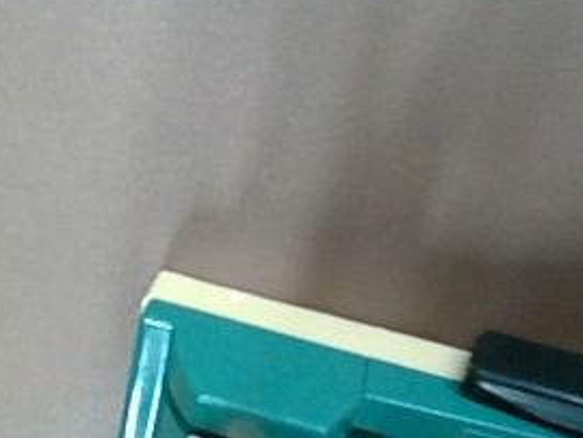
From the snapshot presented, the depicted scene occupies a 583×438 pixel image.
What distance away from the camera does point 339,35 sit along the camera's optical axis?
0.178 m

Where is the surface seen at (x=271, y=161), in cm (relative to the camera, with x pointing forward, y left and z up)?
(18.8, 0.5, 1.2)

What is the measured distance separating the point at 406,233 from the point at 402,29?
44 millimetres

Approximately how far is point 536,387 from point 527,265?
2.9 centimetres

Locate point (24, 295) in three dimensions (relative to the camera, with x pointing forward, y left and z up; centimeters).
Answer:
(20.4, 6.7, -1.9)

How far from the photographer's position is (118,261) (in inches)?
7.82

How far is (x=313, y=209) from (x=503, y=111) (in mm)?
44

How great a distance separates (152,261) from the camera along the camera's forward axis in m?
0.198

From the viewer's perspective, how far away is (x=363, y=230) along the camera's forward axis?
19.1cm

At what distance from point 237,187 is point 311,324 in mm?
35

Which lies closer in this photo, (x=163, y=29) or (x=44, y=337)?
(x=163, y=29)

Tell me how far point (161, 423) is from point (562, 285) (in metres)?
0.093

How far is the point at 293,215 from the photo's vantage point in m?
0.191

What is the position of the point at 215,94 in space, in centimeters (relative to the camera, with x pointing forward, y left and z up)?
(18.4, 1.7, 2.7)

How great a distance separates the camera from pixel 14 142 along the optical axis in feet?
0.628

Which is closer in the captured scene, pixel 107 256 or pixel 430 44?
pixel 430 44

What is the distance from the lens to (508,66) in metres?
0.177

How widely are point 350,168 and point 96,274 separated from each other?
66 mm

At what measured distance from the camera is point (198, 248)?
0.642 feet

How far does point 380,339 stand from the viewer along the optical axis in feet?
0.632
